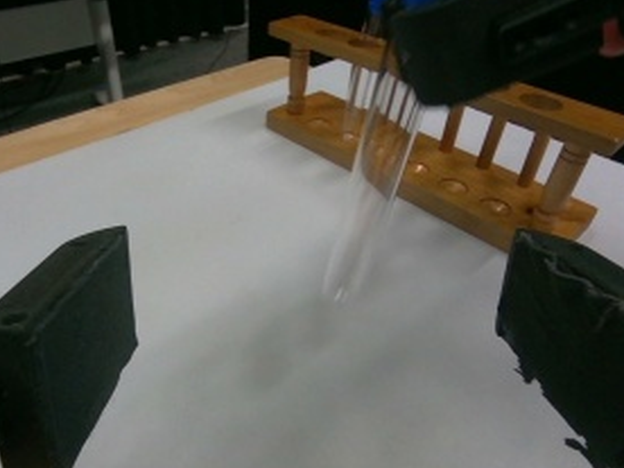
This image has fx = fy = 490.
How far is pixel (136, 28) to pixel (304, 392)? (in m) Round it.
Approximately 2.29 m.
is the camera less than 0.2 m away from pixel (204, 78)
No.
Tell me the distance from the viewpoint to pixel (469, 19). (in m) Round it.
Approximately 0.11 m.
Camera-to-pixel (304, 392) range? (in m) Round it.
Approximately 0.22 m.
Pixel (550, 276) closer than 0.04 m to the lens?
No.
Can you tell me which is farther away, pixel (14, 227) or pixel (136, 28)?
Pixel (136, 28).
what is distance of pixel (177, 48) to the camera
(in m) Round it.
Approximately 2.35 m.
